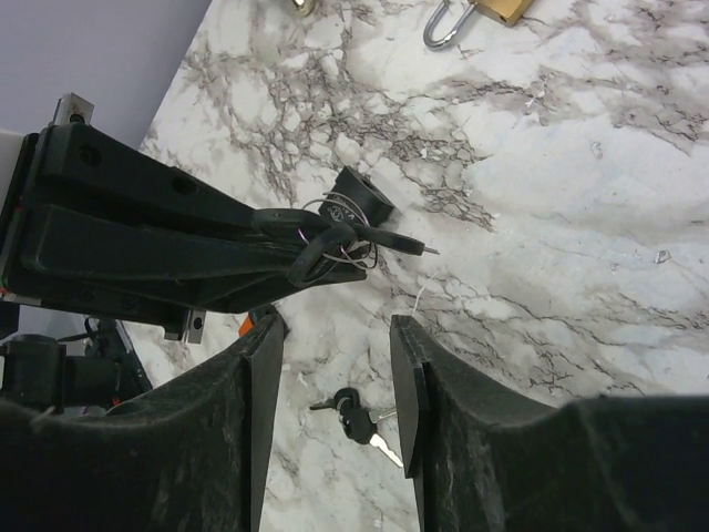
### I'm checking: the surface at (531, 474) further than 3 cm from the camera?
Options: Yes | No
Yes

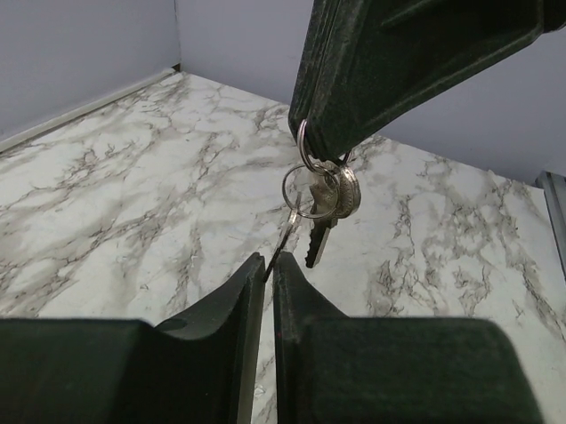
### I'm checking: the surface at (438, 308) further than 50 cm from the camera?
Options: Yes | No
No

